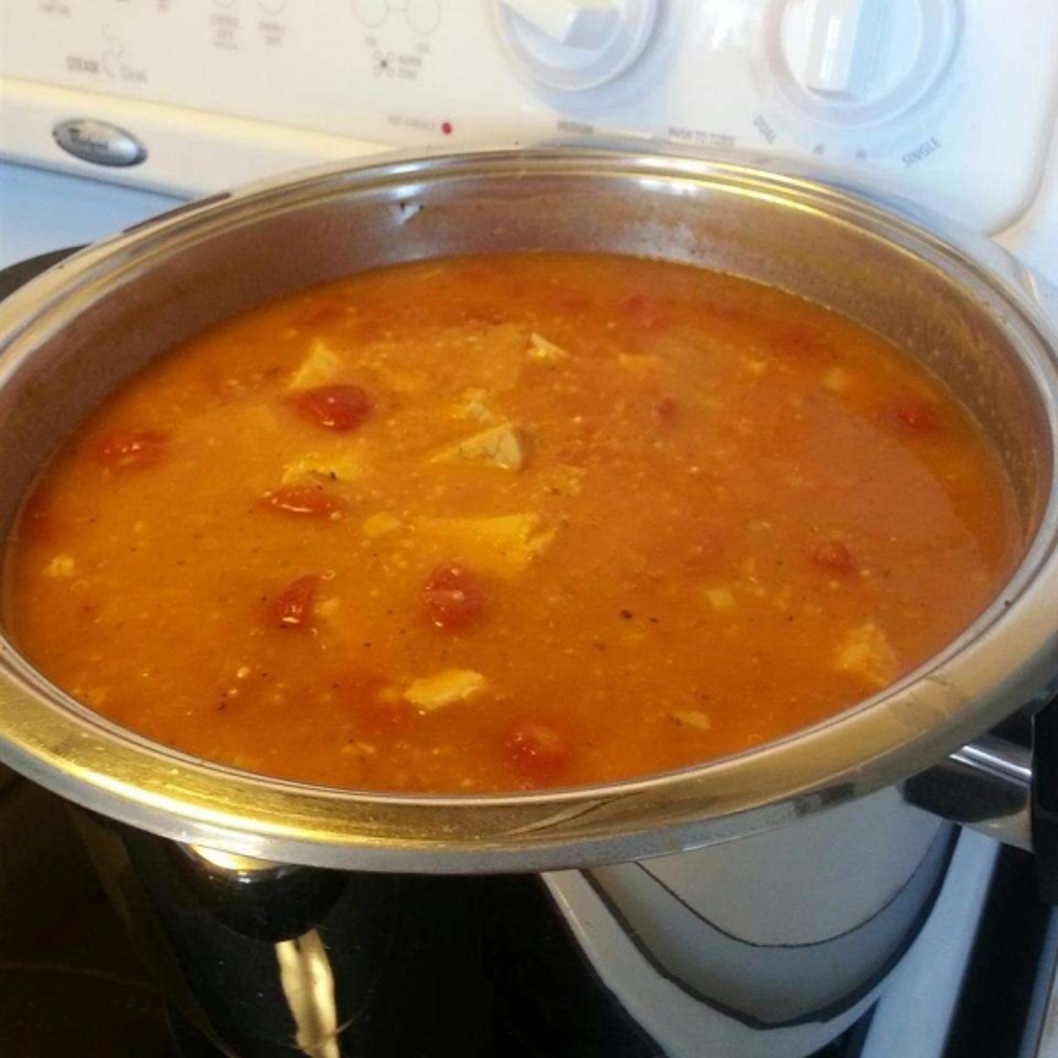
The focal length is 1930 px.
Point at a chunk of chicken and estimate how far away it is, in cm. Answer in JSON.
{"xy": [489, 540], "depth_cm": 54.2}
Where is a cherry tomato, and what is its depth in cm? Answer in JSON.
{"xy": [334, 406], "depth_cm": 59.7}
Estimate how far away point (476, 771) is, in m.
0.48
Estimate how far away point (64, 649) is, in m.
0.52
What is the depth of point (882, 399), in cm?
59.9
